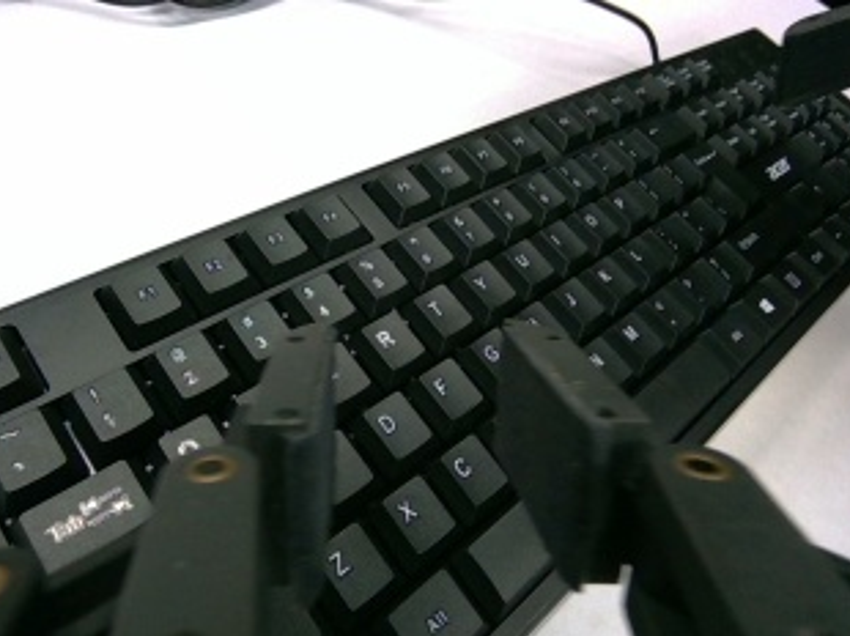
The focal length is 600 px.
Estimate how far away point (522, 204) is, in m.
0.20
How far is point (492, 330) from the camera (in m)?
0.17
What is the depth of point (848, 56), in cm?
18.4
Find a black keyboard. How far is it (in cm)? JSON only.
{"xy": [659, 217], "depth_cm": 22.1}
